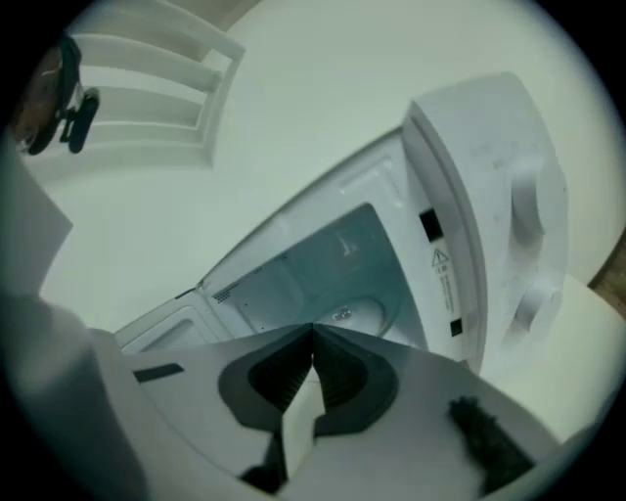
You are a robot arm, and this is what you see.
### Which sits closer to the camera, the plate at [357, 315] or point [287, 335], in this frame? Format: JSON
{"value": "point [287, 335]"}

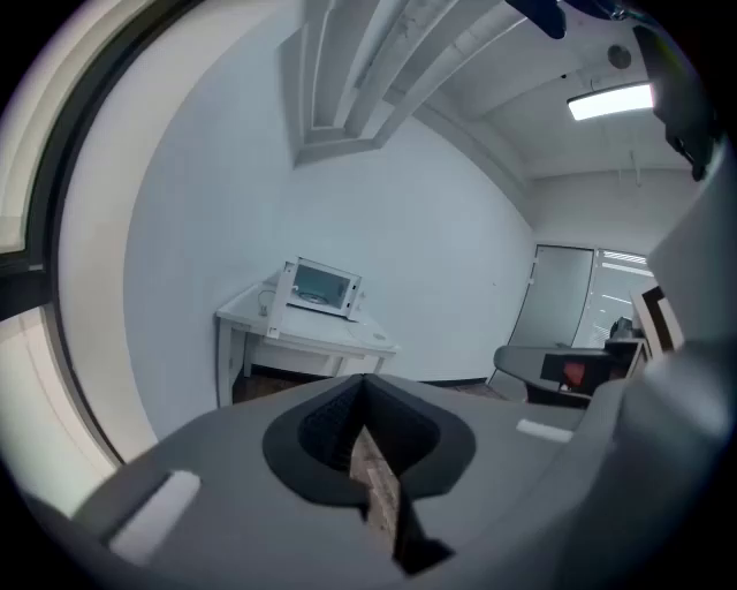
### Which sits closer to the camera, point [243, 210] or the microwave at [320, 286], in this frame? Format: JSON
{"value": "point [243, 210]"}

